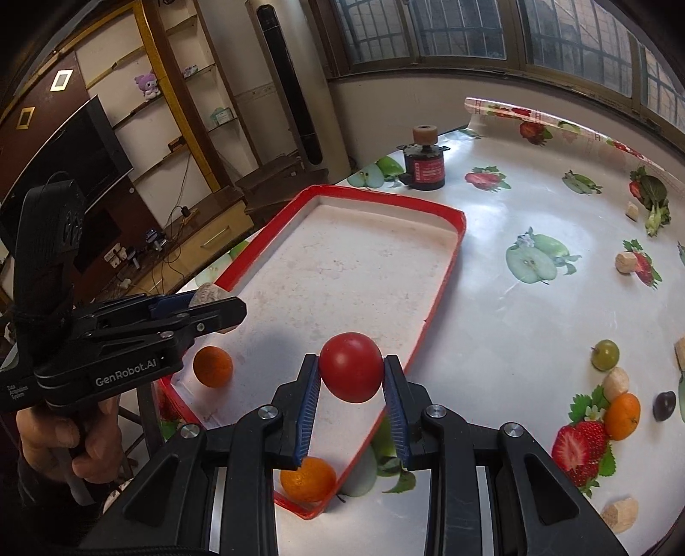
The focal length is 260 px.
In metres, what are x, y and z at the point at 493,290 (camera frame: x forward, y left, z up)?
(0.217, -0.133, 0.004)

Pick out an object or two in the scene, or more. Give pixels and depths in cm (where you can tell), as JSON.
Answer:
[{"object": "dark plum", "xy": [665, 406]}, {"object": "green fruit", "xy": [605, 354]}, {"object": "red tomato", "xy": [351, 367], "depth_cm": 10.8}, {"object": "brown fruit", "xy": [209, 294], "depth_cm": 17.2}, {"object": "dark jar", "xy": [425, 169], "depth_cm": 31.9}]

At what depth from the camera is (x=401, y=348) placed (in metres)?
0.202

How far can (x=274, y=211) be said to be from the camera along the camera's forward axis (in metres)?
1.090

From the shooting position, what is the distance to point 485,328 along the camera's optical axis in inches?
7.74

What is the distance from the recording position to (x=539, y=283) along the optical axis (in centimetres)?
20.7

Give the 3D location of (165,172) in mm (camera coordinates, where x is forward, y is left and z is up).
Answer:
(1418, 1339, 892)

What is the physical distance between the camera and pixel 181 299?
171 mm

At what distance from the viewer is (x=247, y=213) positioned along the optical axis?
1.096m

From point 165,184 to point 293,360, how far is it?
79.03 inches

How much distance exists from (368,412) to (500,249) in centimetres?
20.9

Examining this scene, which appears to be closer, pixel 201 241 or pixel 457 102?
pixel 457 102

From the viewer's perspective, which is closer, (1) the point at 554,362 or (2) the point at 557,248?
(1) the point at 554,362

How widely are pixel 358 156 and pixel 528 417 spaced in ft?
7.400

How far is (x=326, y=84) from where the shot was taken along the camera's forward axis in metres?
1.433

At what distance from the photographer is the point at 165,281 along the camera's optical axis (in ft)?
4.630

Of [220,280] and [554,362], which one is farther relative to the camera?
[220,280]

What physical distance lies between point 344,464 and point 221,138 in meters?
2.102
